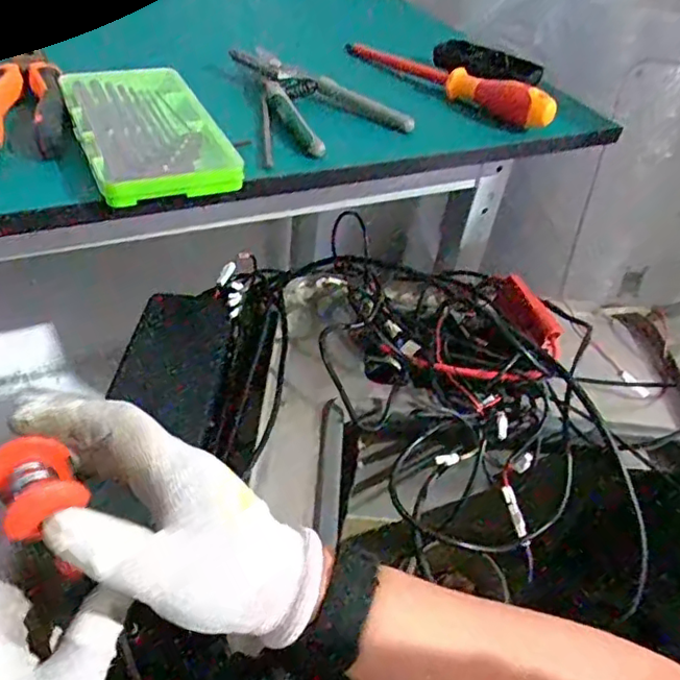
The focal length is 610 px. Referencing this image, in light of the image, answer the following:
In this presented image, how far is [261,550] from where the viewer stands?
269 mm

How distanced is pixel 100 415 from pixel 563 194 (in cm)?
77.0

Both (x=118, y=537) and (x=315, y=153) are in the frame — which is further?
(x=315, y=153)

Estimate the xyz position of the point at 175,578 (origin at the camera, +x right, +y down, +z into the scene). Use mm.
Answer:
(-67, 97, 248)

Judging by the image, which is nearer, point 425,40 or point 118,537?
point 118,537

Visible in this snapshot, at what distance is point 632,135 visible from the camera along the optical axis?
2.583ft

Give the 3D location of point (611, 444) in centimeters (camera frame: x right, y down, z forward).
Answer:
(20.2, 7.8, 45.4)

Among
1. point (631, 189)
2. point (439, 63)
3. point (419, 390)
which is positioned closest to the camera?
point (419, 390)

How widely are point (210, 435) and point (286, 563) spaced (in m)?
0.20

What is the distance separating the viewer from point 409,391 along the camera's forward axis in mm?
499

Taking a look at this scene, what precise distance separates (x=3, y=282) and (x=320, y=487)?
965 millimetres

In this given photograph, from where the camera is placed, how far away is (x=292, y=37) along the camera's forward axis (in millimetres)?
730

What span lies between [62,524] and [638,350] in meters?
0.52

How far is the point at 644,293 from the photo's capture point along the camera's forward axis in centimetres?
92.0

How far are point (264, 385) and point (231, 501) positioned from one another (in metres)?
0.23

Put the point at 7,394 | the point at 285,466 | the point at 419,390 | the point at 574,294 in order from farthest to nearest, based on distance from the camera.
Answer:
the point at 7,394, the point at 574,294, the point at 419,390, the point at 285,466

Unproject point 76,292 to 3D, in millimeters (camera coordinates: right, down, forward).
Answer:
(-512, -92, 1188)

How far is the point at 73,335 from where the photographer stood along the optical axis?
1218 mm

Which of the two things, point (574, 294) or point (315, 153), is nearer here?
point (315, 153)

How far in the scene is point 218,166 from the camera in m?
0.42

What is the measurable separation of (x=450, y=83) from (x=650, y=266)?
1.563 ft

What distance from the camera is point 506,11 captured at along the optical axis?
90.5 cm

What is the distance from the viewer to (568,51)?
81.4 cm
